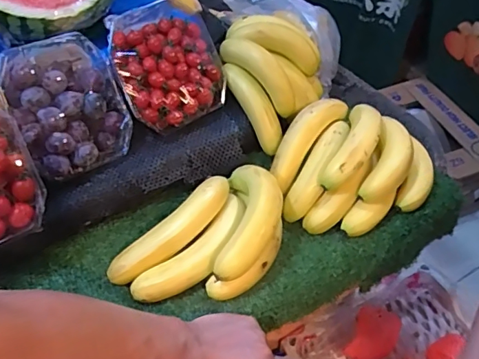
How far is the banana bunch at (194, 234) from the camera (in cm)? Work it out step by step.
Endpoints: (135, 299), (276, 179)
True span ≈ 21.1 cm
Apparent span = √((276 - 135)² + (299 - 179)²) = 185 px
Focal length ≈ 480 px
Depth = focal length · true span / apparent span = 480 · 21.1 / 185 = 54.7 cm
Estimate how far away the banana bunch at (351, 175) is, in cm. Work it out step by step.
Endpoints: (270, 168), (434, 168)
True span ≈ 21.1 cm
Apparent span = 434 - 270 = 164 px
Depth = focal length · true span / apparent span = 480 · 21.1 / 164 = 61.8 cm
